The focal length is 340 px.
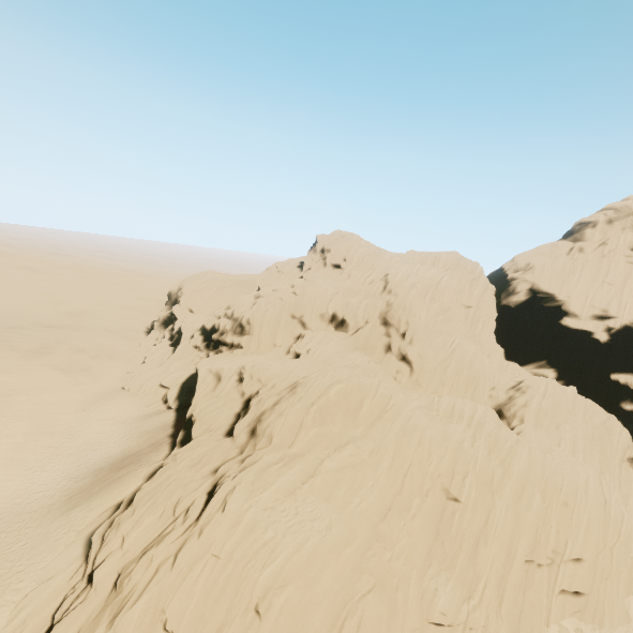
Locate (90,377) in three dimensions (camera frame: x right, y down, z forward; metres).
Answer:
(-30.60, 8.26, 46.92)

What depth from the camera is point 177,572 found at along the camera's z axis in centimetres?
1606

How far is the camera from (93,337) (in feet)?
214

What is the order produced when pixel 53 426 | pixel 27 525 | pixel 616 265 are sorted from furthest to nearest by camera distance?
1. pixel 616 265
2. pixel 53 426
3. pixel 27 525

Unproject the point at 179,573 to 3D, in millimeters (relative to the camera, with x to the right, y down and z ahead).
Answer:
(-6296, 11802, 16056)

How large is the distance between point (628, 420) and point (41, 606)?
57.6 m

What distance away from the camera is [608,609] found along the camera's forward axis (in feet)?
91.3

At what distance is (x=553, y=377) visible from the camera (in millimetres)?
45926

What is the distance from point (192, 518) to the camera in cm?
1880

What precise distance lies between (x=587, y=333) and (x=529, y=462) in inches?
941

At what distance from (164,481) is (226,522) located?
7.41 metres

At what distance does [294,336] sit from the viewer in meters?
43.0

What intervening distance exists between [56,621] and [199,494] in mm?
8347

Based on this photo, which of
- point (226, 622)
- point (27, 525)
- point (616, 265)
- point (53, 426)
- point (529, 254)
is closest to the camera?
point (226, 622)

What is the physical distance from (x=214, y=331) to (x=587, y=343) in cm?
4989

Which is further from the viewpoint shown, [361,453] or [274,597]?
[361,453]

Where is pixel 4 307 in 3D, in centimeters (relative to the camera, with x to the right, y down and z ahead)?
(-7269, -201, 8071)

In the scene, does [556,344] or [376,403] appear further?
[556,344]

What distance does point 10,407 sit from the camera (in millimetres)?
35001

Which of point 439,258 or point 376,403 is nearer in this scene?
point 376,403

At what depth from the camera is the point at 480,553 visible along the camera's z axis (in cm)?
2307

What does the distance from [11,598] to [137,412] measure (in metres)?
22.1

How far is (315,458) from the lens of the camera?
22.0 meters
